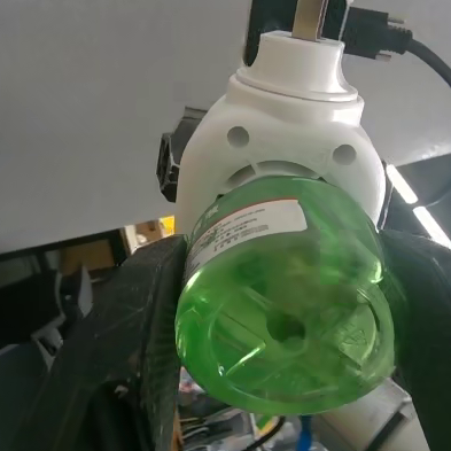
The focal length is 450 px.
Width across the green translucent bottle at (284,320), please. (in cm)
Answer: ~3.5 cm
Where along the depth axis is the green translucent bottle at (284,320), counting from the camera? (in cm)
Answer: ~7.9 cm
